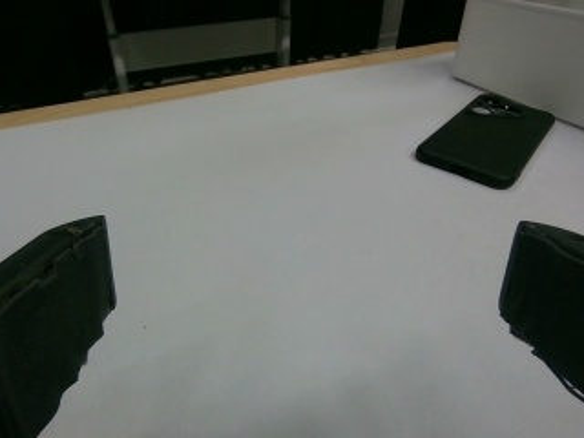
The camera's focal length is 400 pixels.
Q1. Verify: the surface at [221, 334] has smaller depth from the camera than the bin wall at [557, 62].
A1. yep

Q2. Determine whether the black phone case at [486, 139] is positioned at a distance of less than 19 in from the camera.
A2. yep

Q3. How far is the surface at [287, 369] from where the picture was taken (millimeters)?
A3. 177 mm

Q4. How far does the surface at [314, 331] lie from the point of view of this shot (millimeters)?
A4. 194 mm

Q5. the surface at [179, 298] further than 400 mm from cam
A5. nope

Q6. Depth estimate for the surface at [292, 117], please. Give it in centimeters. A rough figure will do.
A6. 39 cm

